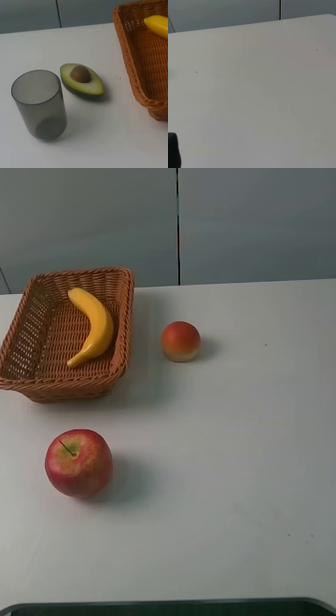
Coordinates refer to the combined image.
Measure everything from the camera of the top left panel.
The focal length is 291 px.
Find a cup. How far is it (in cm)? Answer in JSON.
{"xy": [40, 104], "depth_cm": 39.5}
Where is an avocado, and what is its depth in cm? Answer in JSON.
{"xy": [82, 80], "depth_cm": 50.9}
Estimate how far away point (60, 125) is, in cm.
45.5
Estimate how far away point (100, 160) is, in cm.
44.6
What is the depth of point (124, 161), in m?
0.443
